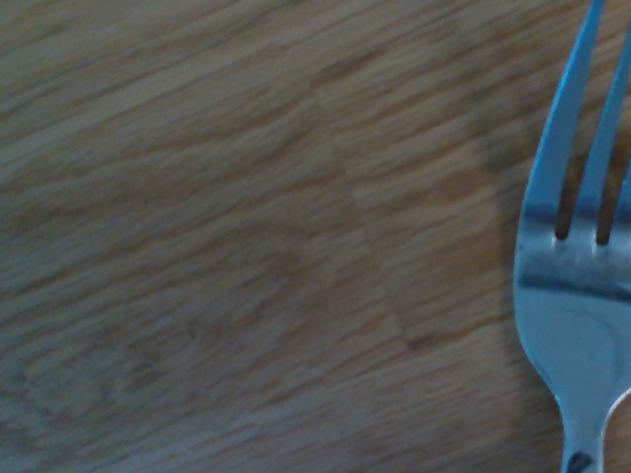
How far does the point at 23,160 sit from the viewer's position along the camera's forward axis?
0.512 feet

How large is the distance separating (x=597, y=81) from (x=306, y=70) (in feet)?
0.161

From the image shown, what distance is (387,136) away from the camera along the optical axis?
5.99 inches

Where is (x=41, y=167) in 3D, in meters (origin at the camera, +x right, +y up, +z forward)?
(-0.046, 0.012, 0.156)

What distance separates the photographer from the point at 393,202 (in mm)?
152

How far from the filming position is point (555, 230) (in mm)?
148

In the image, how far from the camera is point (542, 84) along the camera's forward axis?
0.151 metres

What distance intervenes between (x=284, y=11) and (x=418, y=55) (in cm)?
2.4

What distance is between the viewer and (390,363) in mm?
150

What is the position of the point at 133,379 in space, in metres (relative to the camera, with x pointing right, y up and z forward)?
(-0.030, -0.024, 0.153)

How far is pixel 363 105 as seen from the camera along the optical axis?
6.01 inches

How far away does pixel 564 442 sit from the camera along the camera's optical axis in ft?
0.467

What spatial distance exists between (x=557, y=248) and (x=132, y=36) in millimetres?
80

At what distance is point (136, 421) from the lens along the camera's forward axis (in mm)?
153

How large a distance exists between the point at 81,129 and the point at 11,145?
12 mm

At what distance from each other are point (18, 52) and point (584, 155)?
0.097 m

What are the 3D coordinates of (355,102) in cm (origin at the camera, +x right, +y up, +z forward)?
(0.7, 2.3, 15.3)
